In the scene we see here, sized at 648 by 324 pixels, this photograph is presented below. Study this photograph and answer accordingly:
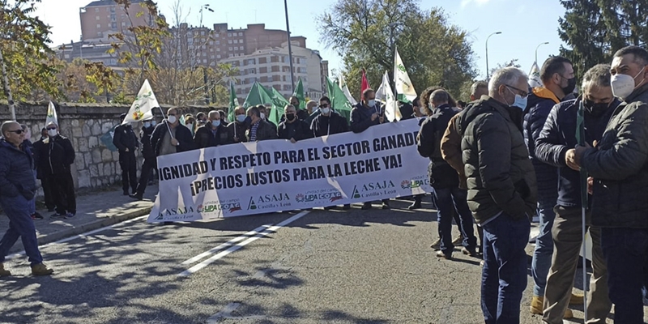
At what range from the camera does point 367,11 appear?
1917 inches

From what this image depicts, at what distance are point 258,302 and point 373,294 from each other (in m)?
1.07

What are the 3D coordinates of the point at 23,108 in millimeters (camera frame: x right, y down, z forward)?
(-6972, -1229, 14383)

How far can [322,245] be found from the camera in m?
8.21

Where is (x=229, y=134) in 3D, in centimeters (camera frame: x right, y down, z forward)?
(-203, -60, 1338)

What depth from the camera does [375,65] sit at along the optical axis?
47844 millimetres

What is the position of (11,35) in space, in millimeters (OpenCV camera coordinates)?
(-8496, -3449, 16891)

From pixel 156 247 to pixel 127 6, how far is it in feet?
50.7

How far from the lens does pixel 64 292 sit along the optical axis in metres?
6.57

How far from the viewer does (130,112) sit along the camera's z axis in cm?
1228

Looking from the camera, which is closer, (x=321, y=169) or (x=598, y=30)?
(x=321, y=169)

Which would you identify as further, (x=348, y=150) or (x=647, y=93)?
(x=348, y=150)

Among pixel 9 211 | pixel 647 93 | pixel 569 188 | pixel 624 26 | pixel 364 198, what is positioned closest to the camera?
pixel 647 93

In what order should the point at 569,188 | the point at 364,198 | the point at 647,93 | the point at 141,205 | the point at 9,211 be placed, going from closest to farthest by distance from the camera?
the point at 647,93 < the point at 569,188 < the point at 9,211 < the point at 364,198 < the point at 141,205

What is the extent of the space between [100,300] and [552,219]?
4.31 metres

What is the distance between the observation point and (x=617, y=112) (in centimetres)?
374

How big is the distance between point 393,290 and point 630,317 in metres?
2.63

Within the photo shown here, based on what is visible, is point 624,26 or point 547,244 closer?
point 547,244

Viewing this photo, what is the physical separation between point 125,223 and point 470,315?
8172 mm

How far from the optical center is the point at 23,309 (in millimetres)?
5996

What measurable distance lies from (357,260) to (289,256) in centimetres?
91

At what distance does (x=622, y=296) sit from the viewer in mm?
3547

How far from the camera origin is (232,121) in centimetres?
1548
